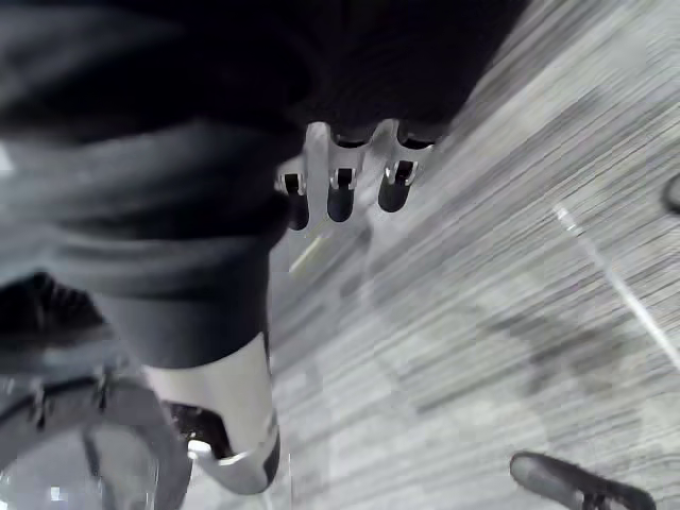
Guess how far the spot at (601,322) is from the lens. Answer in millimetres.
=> about 490 mm
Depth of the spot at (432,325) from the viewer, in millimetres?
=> about 627 mm
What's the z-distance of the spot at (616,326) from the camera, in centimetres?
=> about 48.0 cm
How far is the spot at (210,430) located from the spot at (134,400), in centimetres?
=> about 64.3 cm
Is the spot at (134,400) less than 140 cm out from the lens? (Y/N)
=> Y
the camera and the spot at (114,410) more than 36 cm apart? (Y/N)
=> Y
